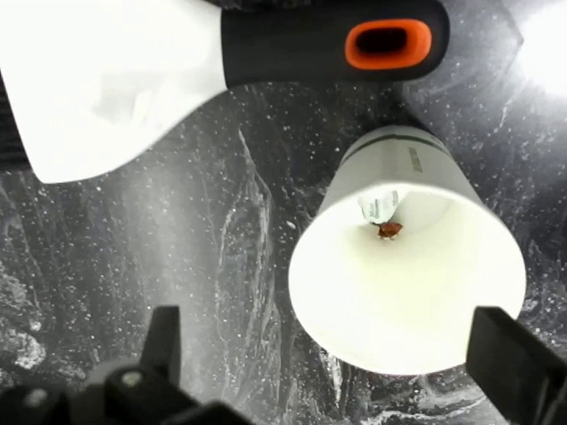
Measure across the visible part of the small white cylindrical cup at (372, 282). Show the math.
Actual span ≈ 8.5 cm
Edge pixels: (309, 335), (477, 195)
Span in pixels = √((477 − 309)² + (335 − 195)²) = 219 px
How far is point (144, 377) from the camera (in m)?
0.116
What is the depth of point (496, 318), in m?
0.148
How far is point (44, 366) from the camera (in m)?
0.452
